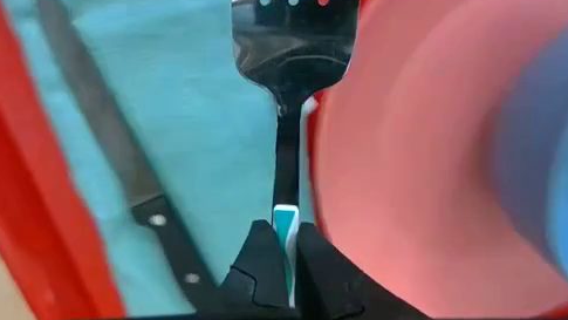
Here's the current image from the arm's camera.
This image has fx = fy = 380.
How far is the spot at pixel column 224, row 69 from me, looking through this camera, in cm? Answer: 20
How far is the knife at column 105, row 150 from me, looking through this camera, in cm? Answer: 20
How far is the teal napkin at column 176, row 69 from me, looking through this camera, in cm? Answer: 19
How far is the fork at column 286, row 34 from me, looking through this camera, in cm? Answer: 10
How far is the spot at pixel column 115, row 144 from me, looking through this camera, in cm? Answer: 20
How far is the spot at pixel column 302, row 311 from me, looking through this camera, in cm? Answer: 8
